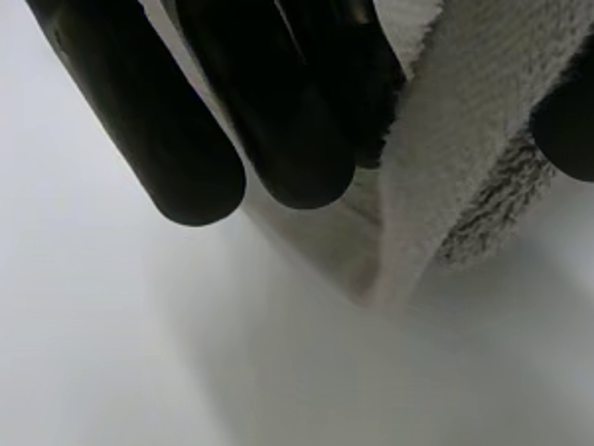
In camera coordinates, the spot at [24, 214] has a depth of 30.9 centimeters.
In camera coordinates, the spot at [297, 235] has a depth of 22.0 centimeters.
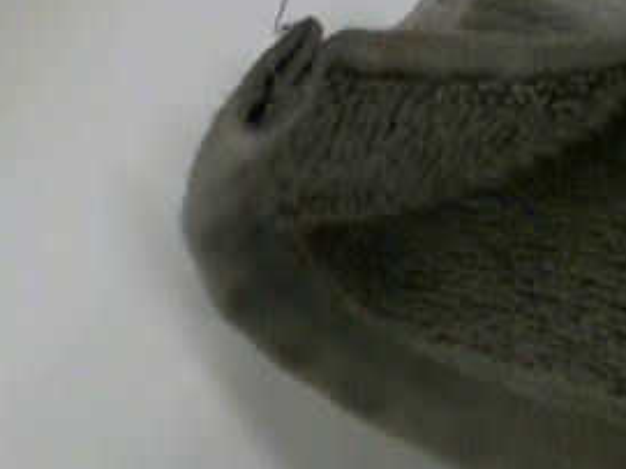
In camera coordinates, the spot at [183, 467] has a depth of 20.2 centimeters.
In camera coordinates, the spot at [121, 202] has a depth of 28.7 centimeters.
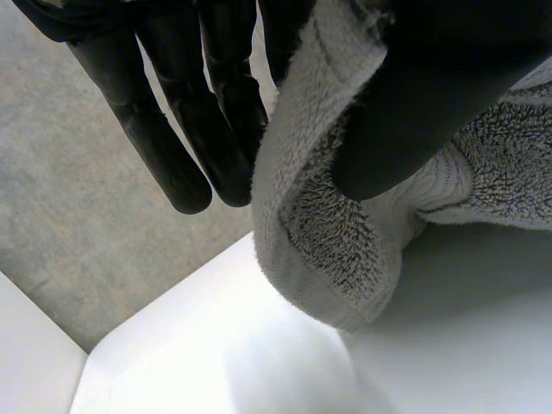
In camera coordinates, the spot at [44, 79] has a depth of 49.7 centimeters.
In camera coordinates, the spot at [54, 58] has a depth of 49.6 centimeters.
